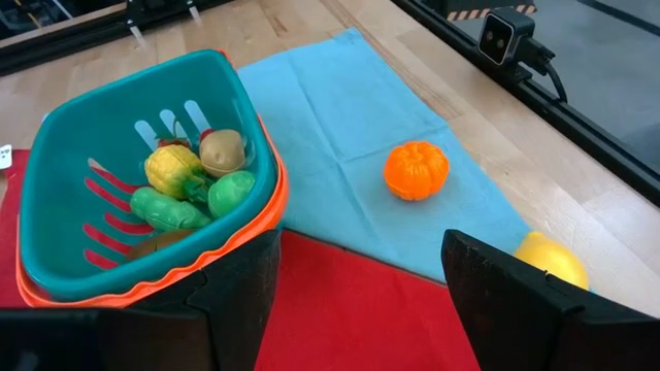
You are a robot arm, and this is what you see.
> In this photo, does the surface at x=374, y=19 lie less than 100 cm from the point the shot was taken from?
yes
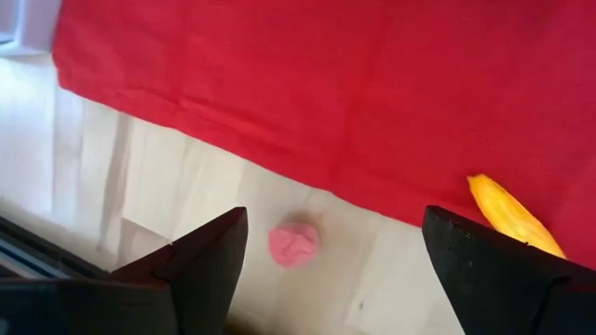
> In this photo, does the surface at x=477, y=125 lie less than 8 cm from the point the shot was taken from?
no
